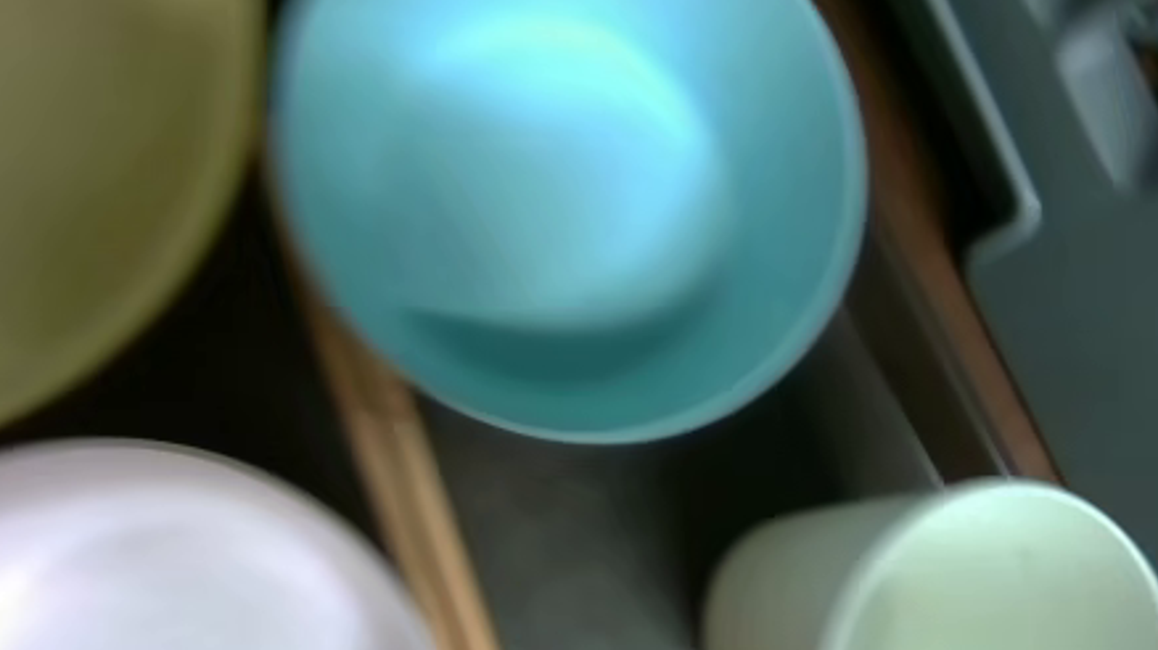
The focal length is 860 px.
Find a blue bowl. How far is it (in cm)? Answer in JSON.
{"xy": [567, 136], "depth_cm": 21.6}
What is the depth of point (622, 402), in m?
0.189
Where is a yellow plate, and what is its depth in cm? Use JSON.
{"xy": [9, 109], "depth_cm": 18.8}
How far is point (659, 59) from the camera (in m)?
0.211
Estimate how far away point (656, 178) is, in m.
0.221
